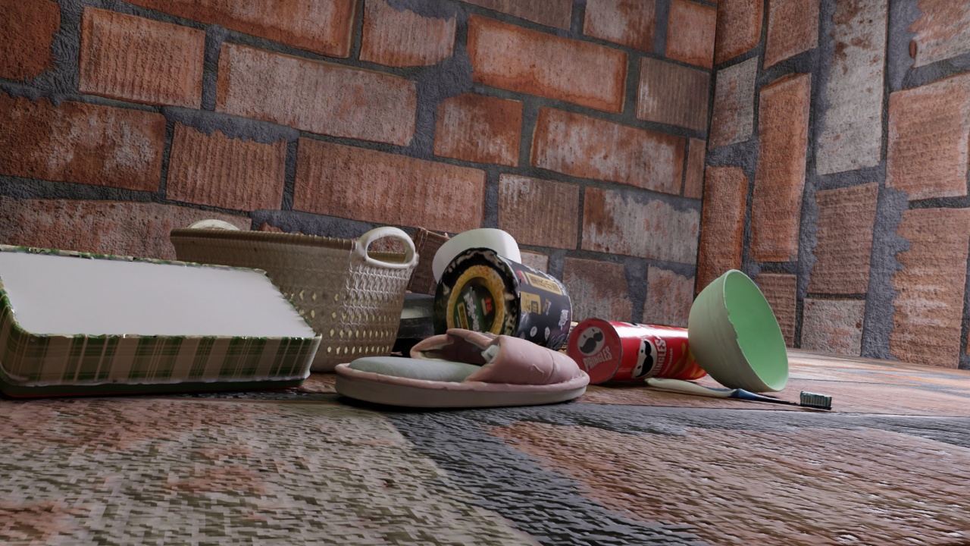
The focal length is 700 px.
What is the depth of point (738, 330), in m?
0.799
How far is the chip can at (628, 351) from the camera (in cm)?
83.7
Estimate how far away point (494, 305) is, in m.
0.729
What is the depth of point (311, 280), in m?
0.651
